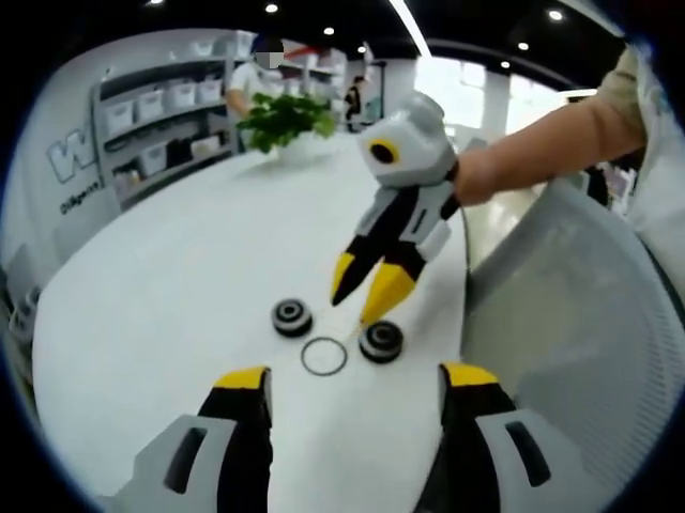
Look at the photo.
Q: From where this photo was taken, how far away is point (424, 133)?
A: Approximately 15.3 cm
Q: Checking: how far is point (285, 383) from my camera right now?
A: Approximately 18.3 cm
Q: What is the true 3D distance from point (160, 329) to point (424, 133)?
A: Approximately 36.8 cm
